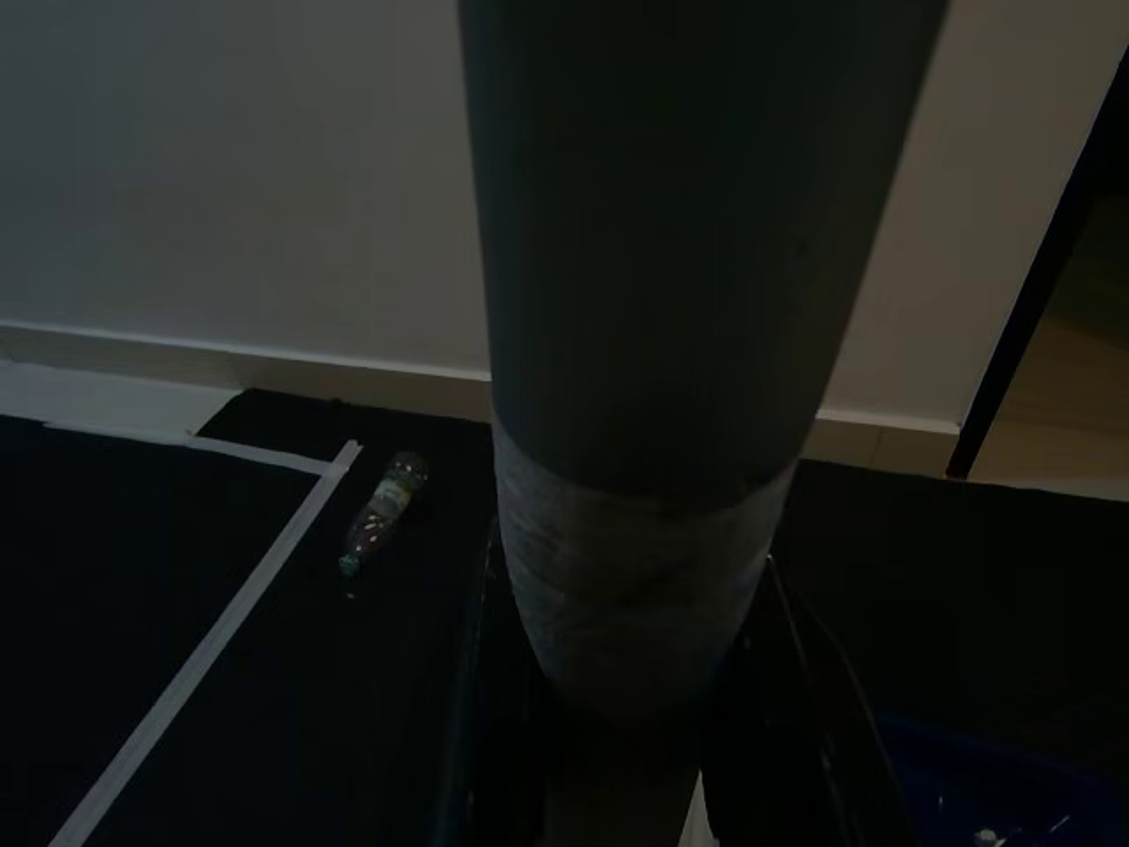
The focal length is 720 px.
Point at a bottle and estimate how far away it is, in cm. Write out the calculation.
Position in the image: (380, 512)
Edges: (341, 572), (418, 456)
Size in the image = √((418 − 341)² + (572 − 456)²) = 139 px
Actual size ≈ 17.5 cm
Distance = focal length × actual size ÷ size in the image = 720 × 17.5 ÷ 139 = 90.6 cm
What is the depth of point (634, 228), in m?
0.052
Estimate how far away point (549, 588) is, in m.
0.061
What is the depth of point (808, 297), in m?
0.056
